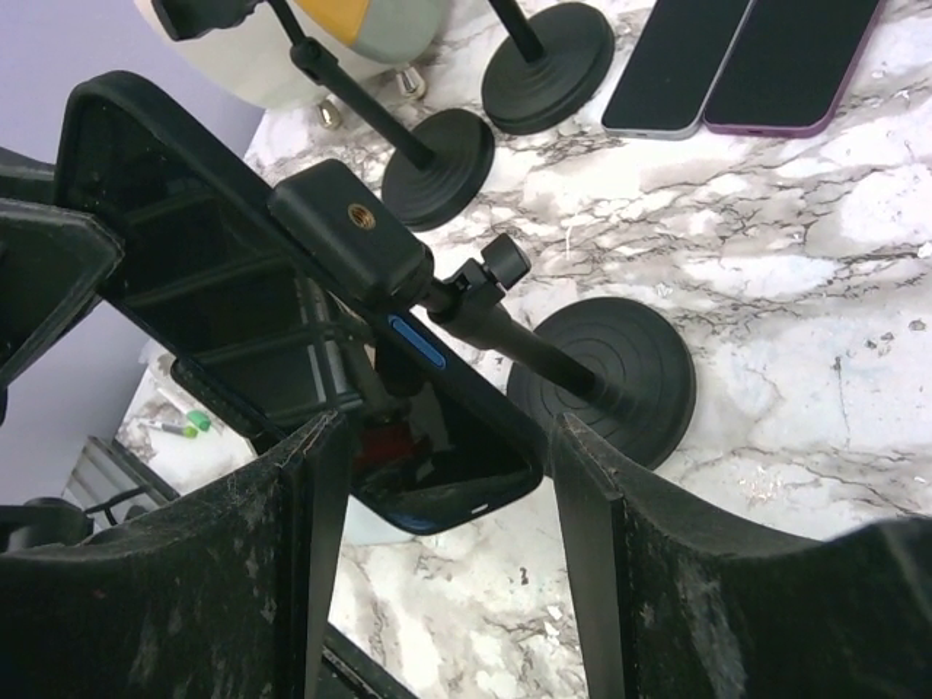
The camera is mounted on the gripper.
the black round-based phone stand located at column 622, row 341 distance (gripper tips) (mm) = 195
